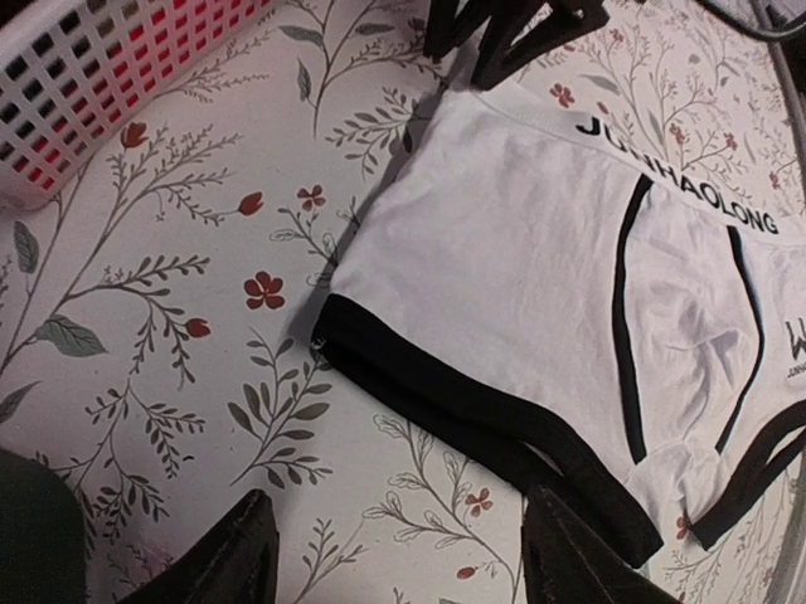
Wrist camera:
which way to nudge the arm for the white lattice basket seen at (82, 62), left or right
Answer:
left
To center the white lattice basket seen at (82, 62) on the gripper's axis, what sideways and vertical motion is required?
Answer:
107 millimetres left, 114 millimetres up
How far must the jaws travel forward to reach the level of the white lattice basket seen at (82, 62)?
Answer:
~63 millimetres
